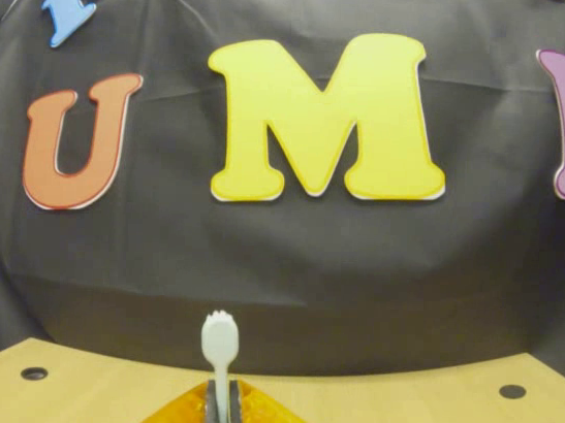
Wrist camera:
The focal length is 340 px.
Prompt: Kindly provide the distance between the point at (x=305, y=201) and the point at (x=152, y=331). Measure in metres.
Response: 0.372 metres

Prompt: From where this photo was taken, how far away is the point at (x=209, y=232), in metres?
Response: 0.527 metres

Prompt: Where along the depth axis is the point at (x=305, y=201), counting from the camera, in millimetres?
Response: 515 millimetres

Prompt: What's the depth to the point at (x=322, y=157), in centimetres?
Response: 51.3 centimetres

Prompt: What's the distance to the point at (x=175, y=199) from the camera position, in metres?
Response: 0.540 metres

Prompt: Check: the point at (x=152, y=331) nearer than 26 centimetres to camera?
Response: No

